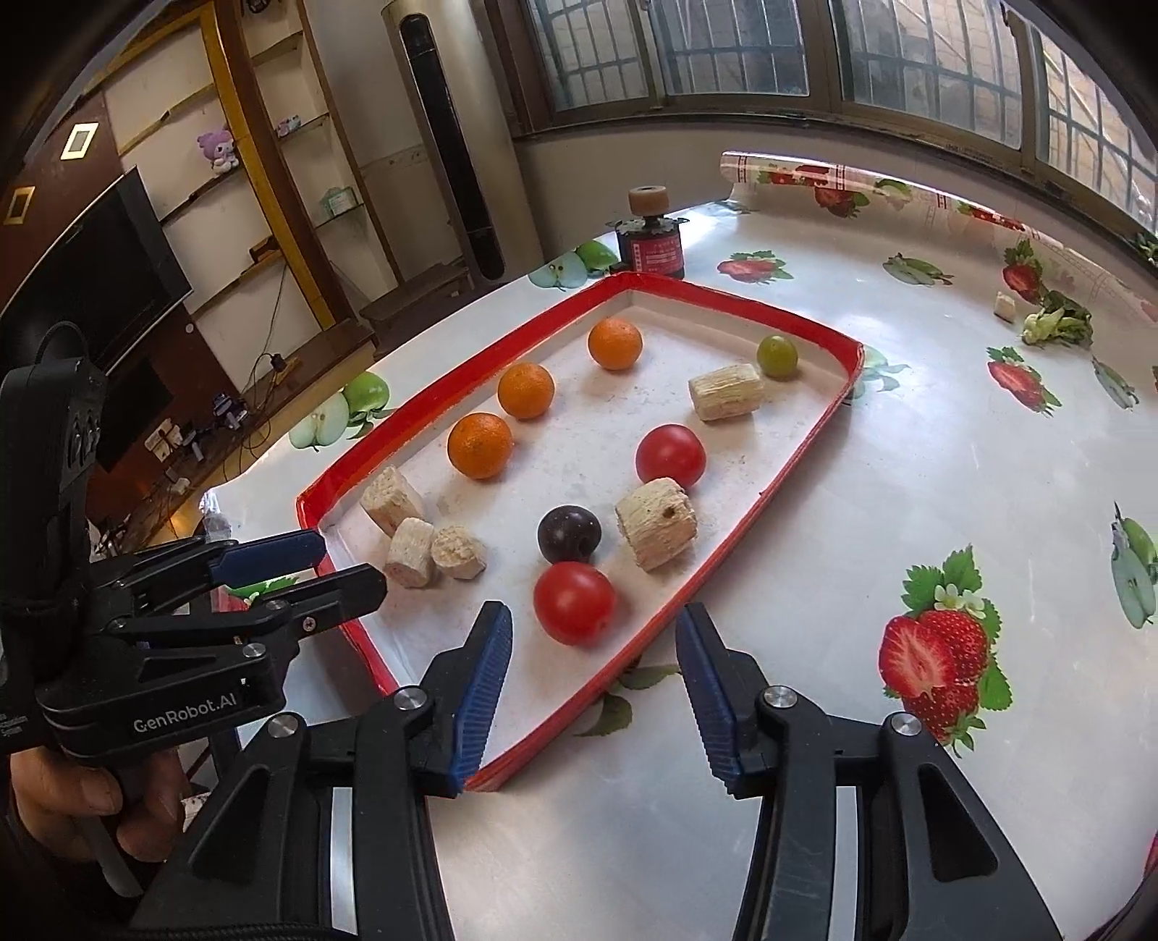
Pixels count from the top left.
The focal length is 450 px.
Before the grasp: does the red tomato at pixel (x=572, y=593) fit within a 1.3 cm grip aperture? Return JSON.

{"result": false}

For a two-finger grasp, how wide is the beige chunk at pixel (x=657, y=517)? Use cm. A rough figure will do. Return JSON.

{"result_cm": 3}

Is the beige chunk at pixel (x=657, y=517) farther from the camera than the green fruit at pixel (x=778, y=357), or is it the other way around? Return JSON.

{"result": "green fruit"}

